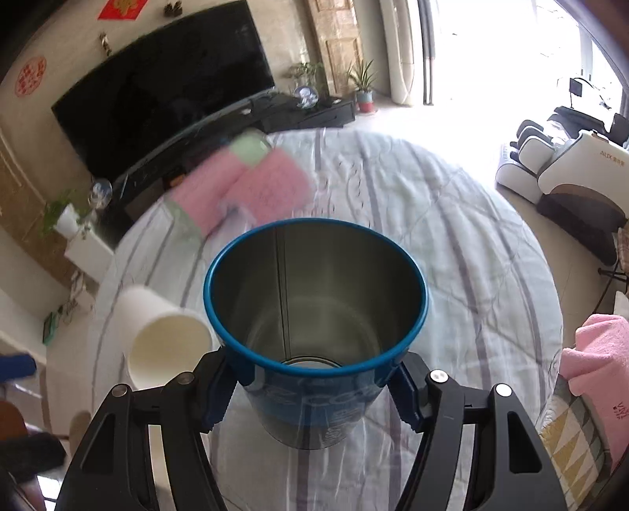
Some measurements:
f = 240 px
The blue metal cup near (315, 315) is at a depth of 11.3cm.
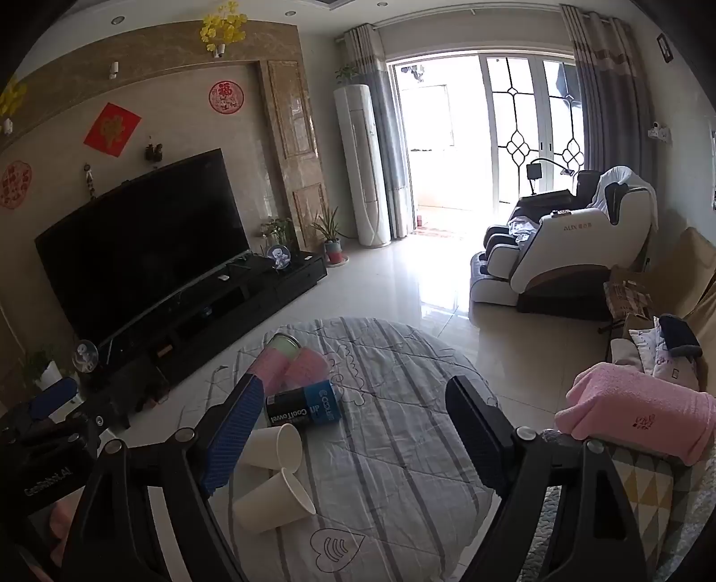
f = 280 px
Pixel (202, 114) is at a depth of 147.3cm.
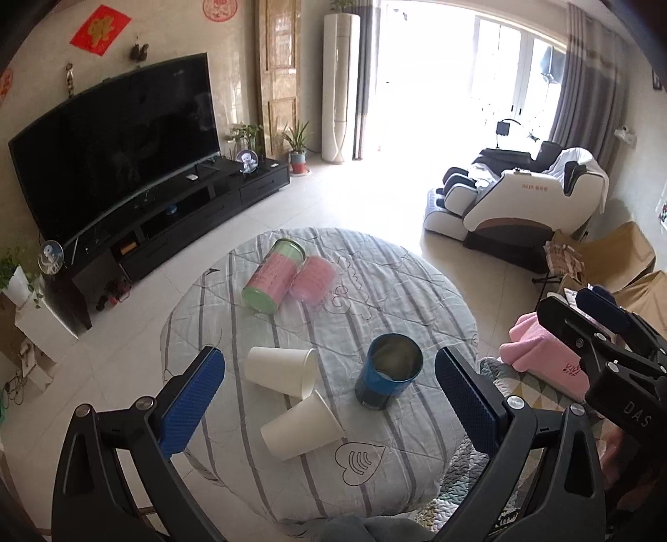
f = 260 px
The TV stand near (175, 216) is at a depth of 152.2cm.
